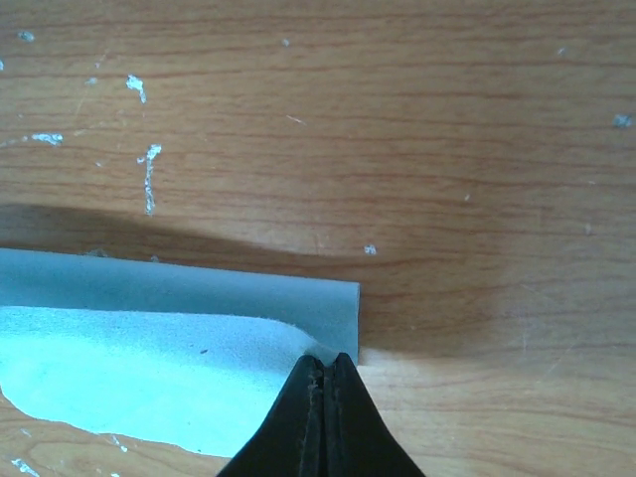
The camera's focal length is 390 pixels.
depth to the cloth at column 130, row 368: 4.6 inches
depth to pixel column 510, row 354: 3.9 inches
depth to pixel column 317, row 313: 4.1 inches
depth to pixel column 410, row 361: 4.1 inches
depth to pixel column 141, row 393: 5.0 inches
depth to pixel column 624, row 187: 3.2 inches
